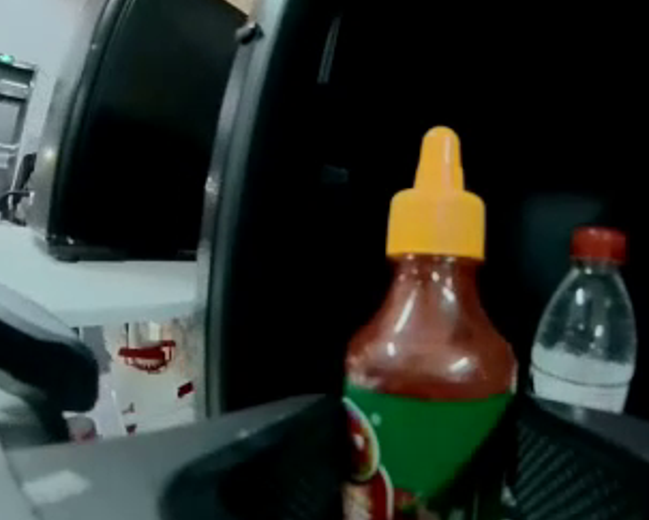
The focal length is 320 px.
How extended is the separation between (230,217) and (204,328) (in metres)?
0.063

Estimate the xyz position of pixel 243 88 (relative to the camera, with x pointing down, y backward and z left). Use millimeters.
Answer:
(-91, -168, 48)

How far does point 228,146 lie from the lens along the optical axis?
17.3 cm

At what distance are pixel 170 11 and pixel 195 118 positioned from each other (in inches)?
7.24

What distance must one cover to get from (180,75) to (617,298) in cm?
64.3

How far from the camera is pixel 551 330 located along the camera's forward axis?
153 mm

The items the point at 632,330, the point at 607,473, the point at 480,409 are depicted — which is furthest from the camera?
the point at 632,330

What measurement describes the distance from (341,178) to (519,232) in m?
0.255

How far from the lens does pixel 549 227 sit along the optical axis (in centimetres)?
31.3

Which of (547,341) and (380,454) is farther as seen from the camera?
(547,341)

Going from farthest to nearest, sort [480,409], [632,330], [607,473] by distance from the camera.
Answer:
[632,330] > [480,409] > [607,473]

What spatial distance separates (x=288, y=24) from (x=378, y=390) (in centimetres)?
18.8

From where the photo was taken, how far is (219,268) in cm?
17.4

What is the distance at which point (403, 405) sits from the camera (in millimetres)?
76

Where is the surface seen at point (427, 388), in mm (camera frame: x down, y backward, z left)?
(33, -75, -24)

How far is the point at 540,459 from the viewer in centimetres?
6.1

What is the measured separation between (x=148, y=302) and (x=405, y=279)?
0.300 meters

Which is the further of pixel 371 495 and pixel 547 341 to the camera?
pixel 547 341

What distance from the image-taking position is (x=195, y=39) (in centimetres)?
50.2

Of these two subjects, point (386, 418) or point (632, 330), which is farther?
point (632, 330)

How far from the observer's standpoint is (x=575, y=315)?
142mm

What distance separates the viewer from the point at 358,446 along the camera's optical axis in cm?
8.5

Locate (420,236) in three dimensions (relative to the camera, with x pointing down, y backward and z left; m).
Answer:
(-0.007, -0.089, -0.027)
